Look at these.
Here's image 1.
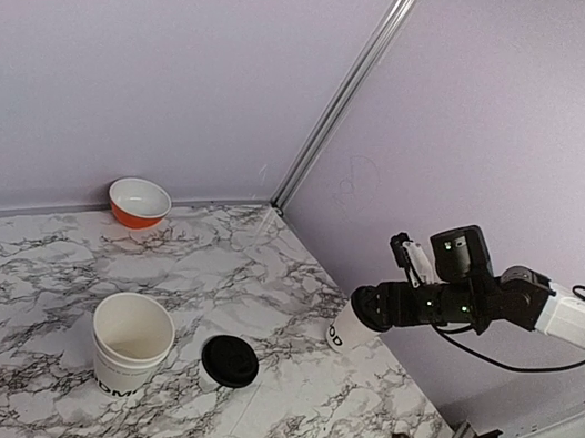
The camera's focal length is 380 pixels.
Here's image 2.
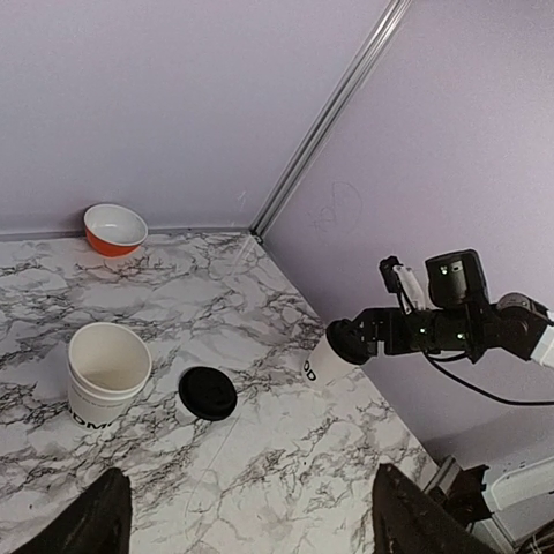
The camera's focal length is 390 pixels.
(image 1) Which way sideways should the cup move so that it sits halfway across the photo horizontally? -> right
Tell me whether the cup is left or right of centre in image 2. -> left
